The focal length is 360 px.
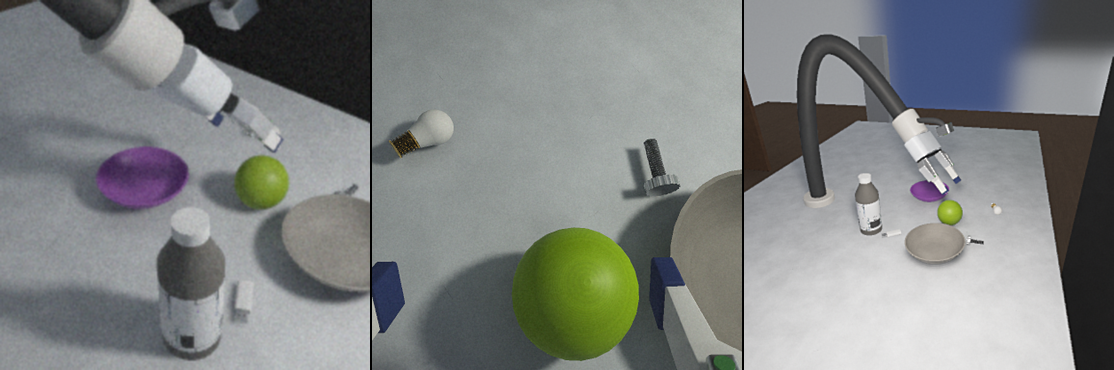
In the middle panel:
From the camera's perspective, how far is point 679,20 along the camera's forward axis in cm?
32.9

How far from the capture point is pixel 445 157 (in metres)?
0.25

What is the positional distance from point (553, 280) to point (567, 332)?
2.3 centimetres

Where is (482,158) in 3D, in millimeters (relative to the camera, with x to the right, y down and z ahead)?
(-52, -18, 252)

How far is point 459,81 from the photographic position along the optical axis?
0.27 metres

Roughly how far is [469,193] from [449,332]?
8.5 centimetres

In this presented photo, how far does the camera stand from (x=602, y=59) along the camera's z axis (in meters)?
0.30

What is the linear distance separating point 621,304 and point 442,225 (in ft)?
0.41

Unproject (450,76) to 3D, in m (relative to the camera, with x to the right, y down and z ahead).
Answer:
(-0.081, -0.083, 0.275)

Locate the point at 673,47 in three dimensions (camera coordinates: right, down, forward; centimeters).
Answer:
(10.4, -12.3, 31.5)

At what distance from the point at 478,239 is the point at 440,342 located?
61 millimetres

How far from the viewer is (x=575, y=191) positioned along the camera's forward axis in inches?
9.87

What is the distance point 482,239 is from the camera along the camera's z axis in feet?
0.76

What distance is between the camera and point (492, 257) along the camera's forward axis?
227mm

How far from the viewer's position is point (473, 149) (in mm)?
254

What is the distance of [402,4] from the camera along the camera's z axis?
29.7 cm
